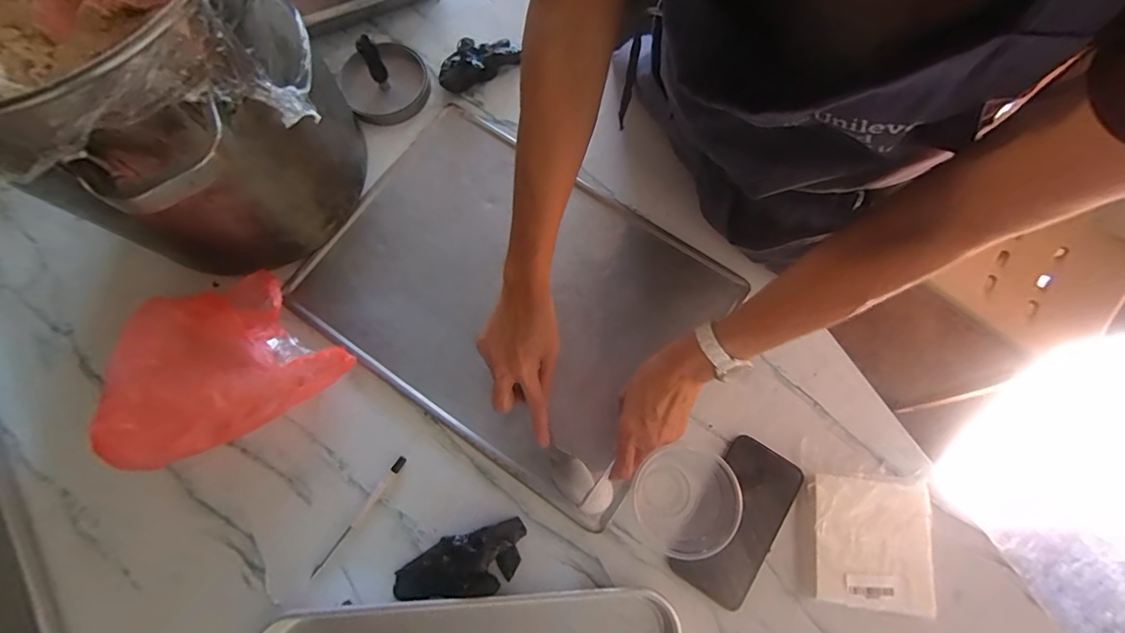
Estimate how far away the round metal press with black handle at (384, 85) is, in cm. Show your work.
Edges: (338, 80), (431, 80)
True size parallel to the image plane: about 12.1 cm
Size in pixels = 431 - 338 = 93 px
Focal length: about 470 px
Depth = focal length * true size / size in pixels = 470 * 12.1 / 93 = 61.2 cm
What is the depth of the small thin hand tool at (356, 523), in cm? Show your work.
Edges: (404, 456), (313, 579)
True size parallel to the image plane: about 16.0 cm
Size in pixels = sqrt((404 - 313)^2 + (579 - 456)^2) = 153 px
Depth = focal length * true size / size in pixels = 470 * 16.0 / 153 = 49.2 cm
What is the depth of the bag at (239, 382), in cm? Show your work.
Edges: (93, 451), (350, 354)
True size parallel to the image plane: about 28.3 cm
Size in pixels = sqrt((350 - 93)^2 + (451 - 354)^2) = 275 px
Depth = focal length * true size / size in pixels = 470 * 28.3 / 275 = 48.4 cm
